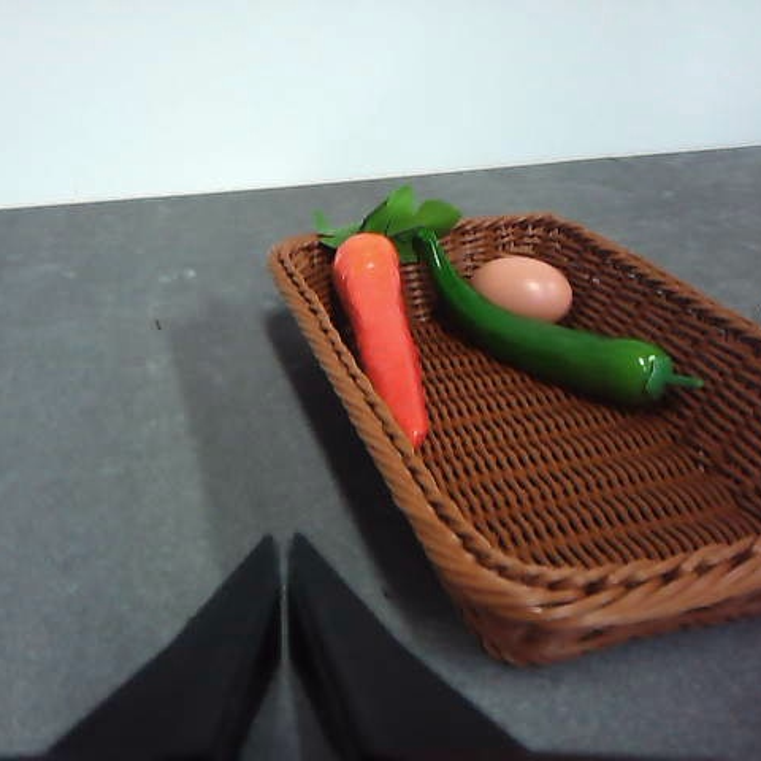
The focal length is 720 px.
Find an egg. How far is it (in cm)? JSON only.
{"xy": [528, 286], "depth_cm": 41.1}
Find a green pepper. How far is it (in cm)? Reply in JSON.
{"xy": [627, 371], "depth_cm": 34.1}
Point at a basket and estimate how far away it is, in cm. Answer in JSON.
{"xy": [581, 523], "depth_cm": 29.6}
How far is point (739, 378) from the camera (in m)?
0.320
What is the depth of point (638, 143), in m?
0.823
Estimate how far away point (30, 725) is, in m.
0.236
